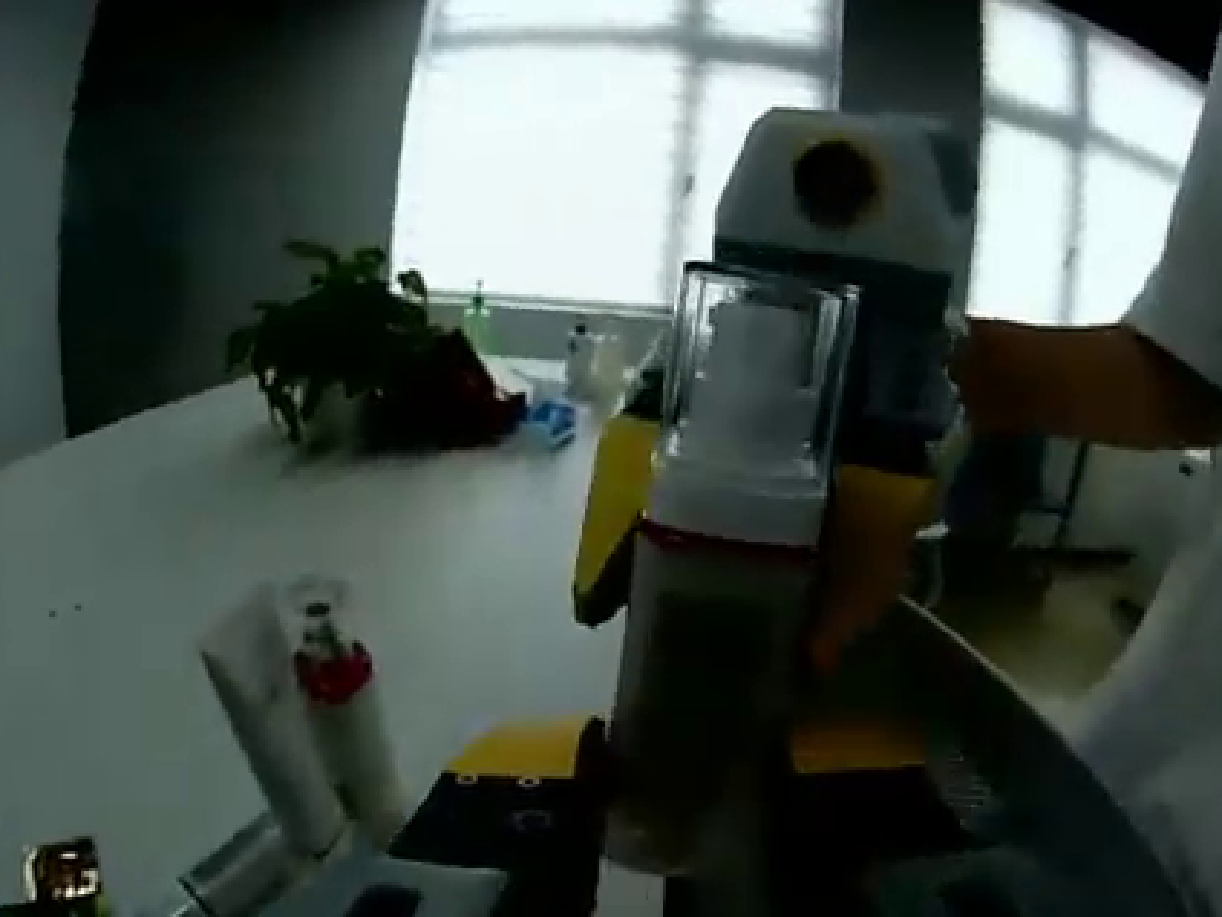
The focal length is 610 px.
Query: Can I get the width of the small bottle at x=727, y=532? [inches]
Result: Somewhere near 1.1 in.
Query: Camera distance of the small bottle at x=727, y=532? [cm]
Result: About 8.9 cm from the camera.
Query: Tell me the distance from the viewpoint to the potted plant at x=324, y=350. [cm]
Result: I'd estimate 86.6 cm.
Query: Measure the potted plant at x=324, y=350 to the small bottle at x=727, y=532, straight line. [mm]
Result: 964 mm
